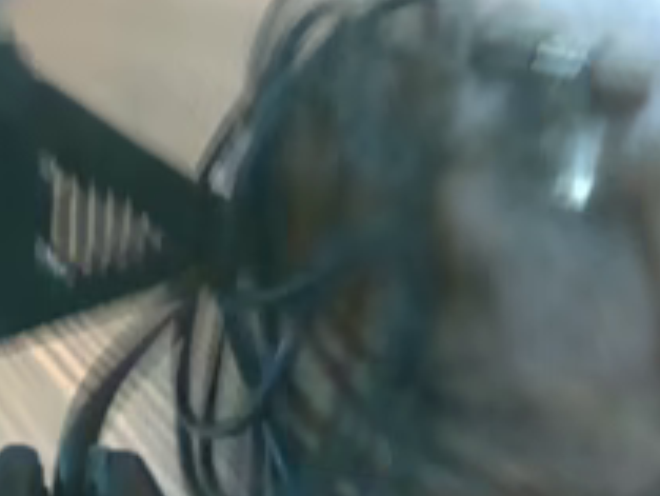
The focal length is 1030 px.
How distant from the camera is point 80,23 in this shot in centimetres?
40.4

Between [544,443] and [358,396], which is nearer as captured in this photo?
[544,443]

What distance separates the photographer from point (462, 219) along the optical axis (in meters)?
0.241

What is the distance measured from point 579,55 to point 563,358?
0.203 ft

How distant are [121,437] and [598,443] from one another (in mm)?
152

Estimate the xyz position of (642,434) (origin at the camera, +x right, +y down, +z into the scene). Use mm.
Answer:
(52, 32, 202)

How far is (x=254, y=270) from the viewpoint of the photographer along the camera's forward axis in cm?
27.5

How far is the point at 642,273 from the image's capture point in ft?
0.683

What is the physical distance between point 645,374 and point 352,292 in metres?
0.075

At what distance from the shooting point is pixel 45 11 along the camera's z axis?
1.427ft

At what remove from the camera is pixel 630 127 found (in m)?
0.215

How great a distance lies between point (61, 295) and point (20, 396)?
0.160 metres

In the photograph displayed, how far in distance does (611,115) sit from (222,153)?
0.125 m

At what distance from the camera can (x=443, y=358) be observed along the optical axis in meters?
0.237

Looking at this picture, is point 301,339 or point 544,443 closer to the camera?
point 544,443

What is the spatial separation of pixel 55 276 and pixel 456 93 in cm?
10.2

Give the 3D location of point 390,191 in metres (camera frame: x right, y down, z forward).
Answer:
(0.013, -0.014, 0.257)

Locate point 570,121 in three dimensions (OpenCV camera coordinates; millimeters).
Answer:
(47, -26, 225)

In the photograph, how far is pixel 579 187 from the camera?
22.1cm

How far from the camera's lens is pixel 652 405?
0.664ft
